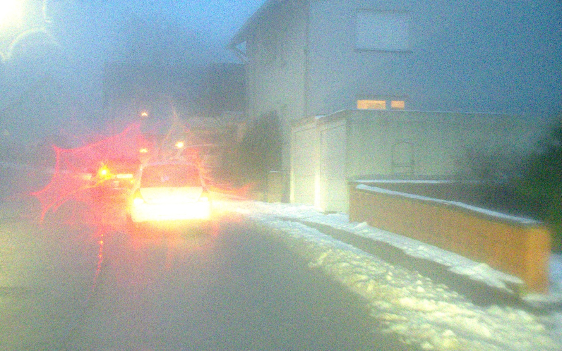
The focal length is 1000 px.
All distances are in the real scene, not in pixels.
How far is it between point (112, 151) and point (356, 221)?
13.5 m

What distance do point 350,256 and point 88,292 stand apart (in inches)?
150

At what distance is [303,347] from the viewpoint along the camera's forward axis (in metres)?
8.20

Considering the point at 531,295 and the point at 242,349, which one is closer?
the point at 242,349

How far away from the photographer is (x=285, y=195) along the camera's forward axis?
93.9 feet

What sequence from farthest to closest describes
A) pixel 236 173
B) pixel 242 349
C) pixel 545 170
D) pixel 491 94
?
pixel 236 173
pixel 491 94
pixel 545 170
pixel 242 349

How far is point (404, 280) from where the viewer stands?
11.1 metres

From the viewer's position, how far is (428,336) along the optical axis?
329 inches

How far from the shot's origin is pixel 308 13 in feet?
108

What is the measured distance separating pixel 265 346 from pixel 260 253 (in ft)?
23.6

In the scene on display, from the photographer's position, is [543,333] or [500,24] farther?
[500,24]

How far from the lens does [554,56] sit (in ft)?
108

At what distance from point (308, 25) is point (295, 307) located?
23.7 meters

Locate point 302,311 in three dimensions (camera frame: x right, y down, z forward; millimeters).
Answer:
(227, 1369, 9897)

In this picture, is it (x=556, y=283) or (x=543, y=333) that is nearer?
(x=543, y=333)

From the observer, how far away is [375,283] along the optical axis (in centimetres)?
1106

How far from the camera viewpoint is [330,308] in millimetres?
10069

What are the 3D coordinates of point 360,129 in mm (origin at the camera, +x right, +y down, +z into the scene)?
(1886, -973, 23223)

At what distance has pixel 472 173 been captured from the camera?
2372 centimetres

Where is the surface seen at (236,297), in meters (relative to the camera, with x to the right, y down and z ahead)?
(-0.46, 1.35, 10.88)

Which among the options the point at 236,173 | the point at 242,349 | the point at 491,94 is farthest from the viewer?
the point at 236,173

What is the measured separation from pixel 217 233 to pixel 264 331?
995cm

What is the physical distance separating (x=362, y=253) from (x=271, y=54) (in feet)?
84.3
